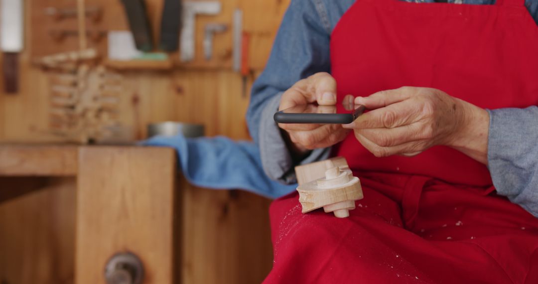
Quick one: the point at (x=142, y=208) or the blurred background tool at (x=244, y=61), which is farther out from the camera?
blurred background tool at (x=244, y=61)
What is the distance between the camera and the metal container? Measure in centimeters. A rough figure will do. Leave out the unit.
165
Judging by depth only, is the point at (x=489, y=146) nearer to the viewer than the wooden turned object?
No.
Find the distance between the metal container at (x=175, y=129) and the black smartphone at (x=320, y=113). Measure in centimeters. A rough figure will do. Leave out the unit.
89
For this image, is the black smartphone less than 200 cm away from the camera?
Yes.
